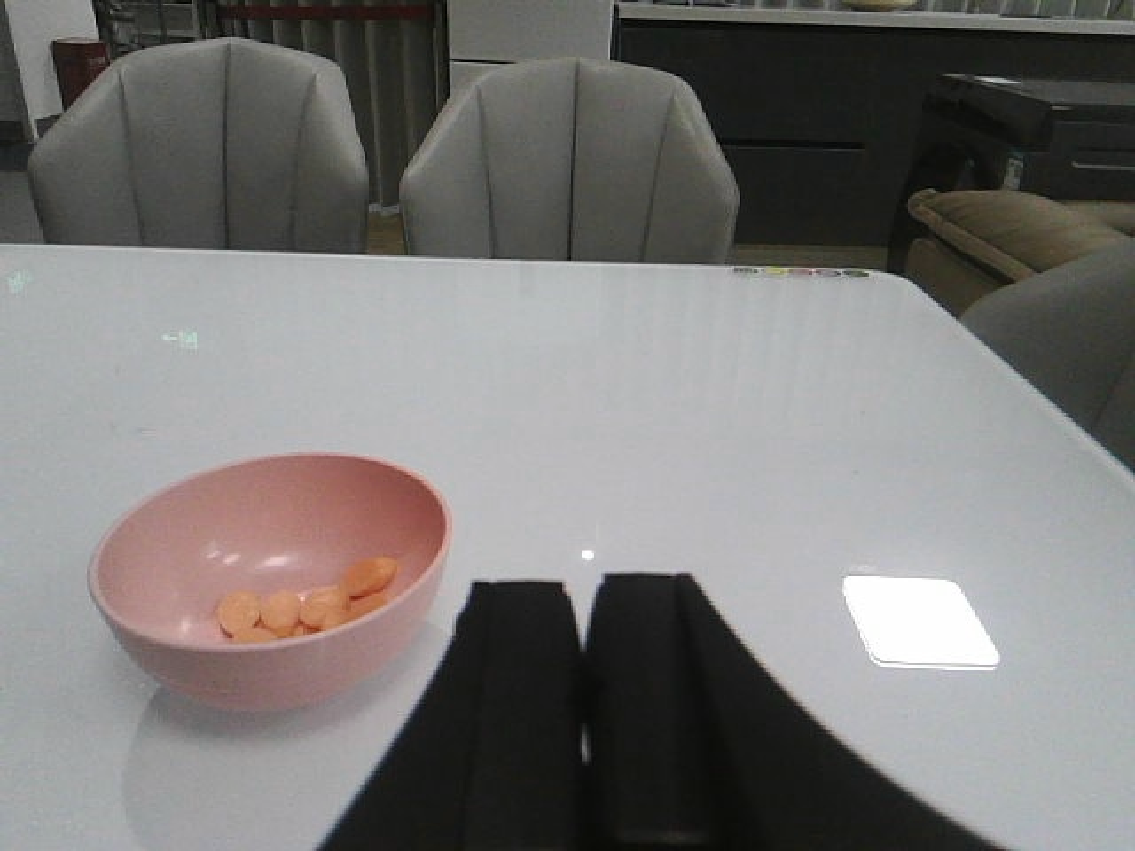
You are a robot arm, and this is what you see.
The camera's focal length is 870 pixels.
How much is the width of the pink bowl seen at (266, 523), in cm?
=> 12.5
